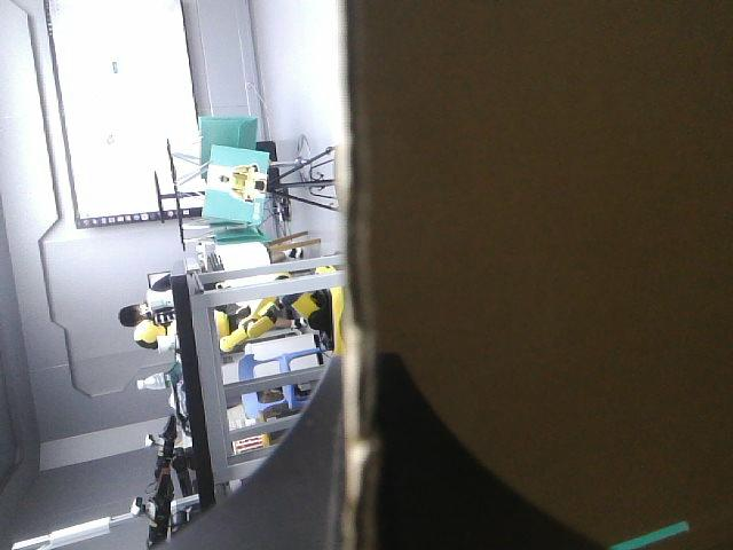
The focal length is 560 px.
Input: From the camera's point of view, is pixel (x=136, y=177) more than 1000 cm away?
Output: no
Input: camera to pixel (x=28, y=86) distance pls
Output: 473.4 cm
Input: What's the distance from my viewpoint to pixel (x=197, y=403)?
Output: 162.3 cm
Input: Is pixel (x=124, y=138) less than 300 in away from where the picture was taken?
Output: yes
